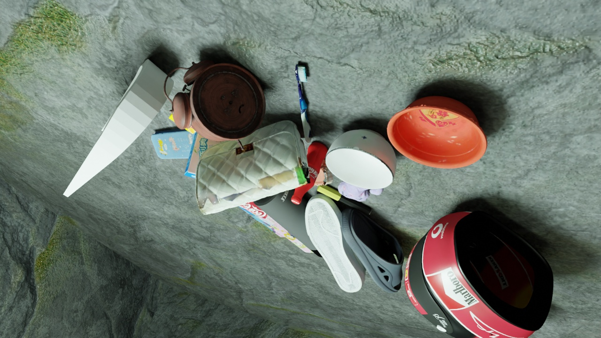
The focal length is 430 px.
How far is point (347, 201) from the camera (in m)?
0.900
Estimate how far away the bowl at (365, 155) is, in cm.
69.3
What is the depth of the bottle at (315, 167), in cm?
75.8
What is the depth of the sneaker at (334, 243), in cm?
97.8
